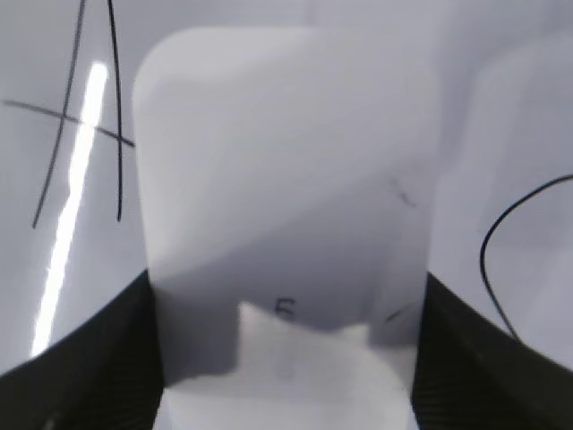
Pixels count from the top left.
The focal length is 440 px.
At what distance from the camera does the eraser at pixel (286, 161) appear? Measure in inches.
The camera is 3.4 inches from the eraser at pixel (286, 161).
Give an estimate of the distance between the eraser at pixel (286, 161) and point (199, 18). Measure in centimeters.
Around 15.7 centimeters, point to point.
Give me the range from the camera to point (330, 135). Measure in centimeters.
It's about 8.6 centimeters away.
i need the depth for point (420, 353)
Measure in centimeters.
It's about 9.9 centimeters away.
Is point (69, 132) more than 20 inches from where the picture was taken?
no
